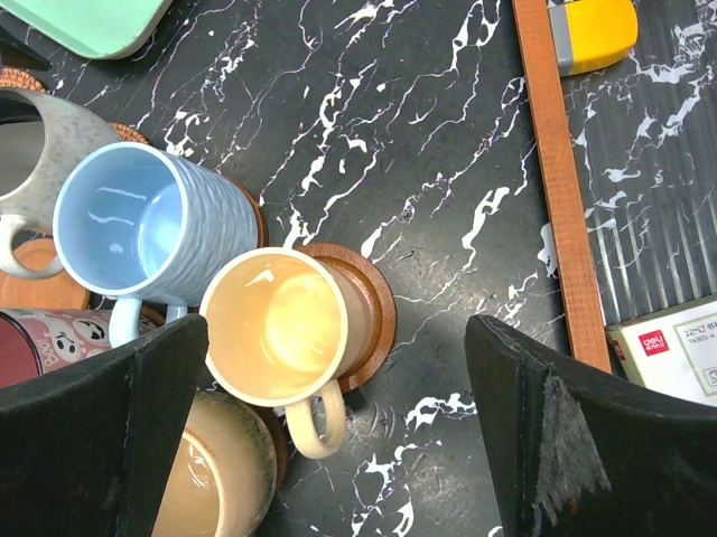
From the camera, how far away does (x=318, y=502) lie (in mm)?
314

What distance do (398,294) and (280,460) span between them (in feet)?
0.466

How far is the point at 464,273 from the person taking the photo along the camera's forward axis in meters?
0.312

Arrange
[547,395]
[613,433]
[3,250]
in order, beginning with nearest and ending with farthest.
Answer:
[613,433] < [547,395] < [3,250]

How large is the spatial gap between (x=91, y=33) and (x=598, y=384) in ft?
1.545

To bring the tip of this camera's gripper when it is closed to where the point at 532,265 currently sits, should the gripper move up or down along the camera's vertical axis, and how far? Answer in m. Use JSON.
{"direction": "up", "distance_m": 0.022}

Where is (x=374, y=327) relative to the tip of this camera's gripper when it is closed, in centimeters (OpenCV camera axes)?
(1.9, 2.1, 15.9)

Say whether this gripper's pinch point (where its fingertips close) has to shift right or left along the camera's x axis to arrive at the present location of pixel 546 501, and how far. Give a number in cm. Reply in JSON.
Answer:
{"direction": "right", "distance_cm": 4.7}

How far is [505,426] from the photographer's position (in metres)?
0.112

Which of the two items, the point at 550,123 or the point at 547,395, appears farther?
the point at 550,123

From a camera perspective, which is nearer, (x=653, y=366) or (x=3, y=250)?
(x=653, y=366)

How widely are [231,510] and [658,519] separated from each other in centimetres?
22.2

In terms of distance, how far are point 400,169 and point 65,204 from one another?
22.1 cm

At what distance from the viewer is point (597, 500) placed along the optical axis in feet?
0.238

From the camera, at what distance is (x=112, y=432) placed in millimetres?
88

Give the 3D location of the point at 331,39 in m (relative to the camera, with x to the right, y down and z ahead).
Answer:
(-0.022, -0.185, 0.347)

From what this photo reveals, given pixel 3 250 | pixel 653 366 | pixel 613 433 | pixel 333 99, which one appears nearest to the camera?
pixel 613 433

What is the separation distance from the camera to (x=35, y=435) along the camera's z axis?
6.7 cm

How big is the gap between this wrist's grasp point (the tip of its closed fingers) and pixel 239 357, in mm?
131

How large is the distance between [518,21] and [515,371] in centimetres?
28.7

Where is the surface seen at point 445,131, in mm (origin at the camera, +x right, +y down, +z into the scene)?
(63, -104, 325)

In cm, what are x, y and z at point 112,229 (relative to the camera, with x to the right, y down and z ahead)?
(-17.2, -3.0, 30.4)

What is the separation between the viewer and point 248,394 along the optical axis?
22.3 cm

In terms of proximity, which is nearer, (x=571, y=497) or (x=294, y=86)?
(x=571, y=497)

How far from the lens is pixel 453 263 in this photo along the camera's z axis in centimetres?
31.4

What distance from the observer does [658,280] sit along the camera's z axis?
289 millimetres

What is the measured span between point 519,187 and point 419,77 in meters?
0.112
